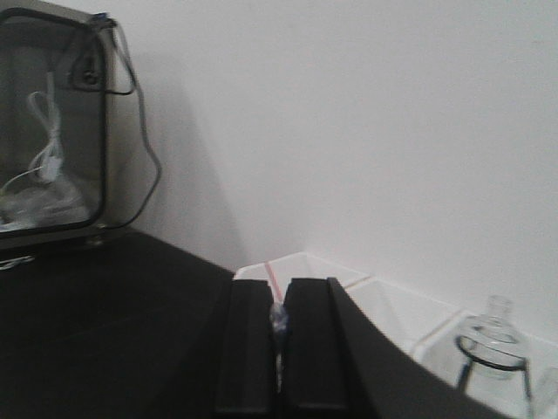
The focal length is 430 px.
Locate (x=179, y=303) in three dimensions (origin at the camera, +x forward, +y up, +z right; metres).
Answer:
(0.849, -0.210, -0.196)

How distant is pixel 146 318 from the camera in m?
0.780

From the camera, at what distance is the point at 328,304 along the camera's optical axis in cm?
10.4

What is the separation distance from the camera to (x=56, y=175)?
1.029 m

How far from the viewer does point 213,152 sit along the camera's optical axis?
1048 millimetres

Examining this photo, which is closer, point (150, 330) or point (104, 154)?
point (150, 330)

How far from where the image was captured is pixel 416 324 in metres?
0.741

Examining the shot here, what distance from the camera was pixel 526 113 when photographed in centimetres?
62.8

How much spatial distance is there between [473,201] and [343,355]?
0.664 meters

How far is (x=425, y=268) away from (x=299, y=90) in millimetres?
420

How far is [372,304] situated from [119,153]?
0.884 metres

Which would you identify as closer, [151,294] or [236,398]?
[236,398]

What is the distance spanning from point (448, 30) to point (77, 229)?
3.054ft

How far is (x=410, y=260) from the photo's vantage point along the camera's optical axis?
2.470ft

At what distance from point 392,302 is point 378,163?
0.248 metres

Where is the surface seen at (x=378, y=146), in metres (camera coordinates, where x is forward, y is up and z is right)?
(0.773, 0.091, 0.179)

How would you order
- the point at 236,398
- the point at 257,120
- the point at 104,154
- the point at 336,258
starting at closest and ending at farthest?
the point at 236,398, the point at 336,258, the point at 257,120, the point at 104,154

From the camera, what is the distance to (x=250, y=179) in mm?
978

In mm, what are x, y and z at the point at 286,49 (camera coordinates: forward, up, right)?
(885, 303, 16)

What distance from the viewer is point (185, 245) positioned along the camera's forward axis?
1148 mm

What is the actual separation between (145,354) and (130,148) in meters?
0.742

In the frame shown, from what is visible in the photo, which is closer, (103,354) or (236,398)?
(236,398)

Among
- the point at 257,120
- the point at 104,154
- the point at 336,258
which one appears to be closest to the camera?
the point at 336,258
